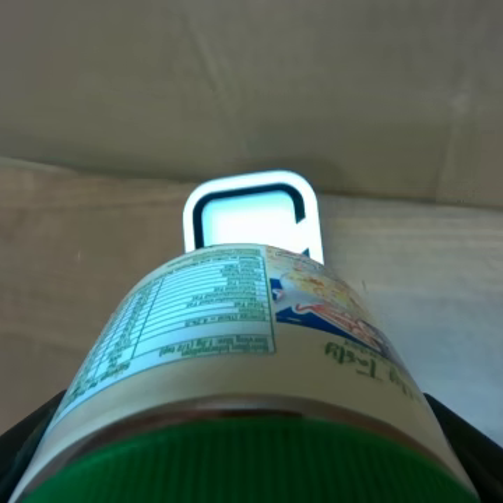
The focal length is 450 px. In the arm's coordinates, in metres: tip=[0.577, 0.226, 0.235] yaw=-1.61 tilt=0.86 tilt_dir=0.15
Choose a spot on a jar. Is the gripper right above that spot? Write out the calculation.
Jar: pixel (229, 336)
Going straight down, the gripper lands at: (252, 415)
Gap right in the picture: about 0.003 m
Gap up in the picture: about 0.010 m
Picture right, in the arm's axes = (cos(yaw), sin(yaw)) = (cos(-1.61), sin(-1.61)) = (-0.039, -0.999)
Picture up, in the arm's axes = (-sin(yaw), cos(yaw)) = (0.999, -0.039)
Move = gap right * picture right + gap up * picture up = 0.003 * (-0.039, -0.999) + 0.010 * (0.999, -0.039) = (0.010, -0.003) m
New position = tip + move = (0.577, 0.226) + (0.010, -0.003) = (0.587, 0.223) m
Distance to move = sqrt(0.010^2 + (-0.003)^2) = 0.010 m
Lined up (within 0.02 m)? 0.010 < 0.02, so yes
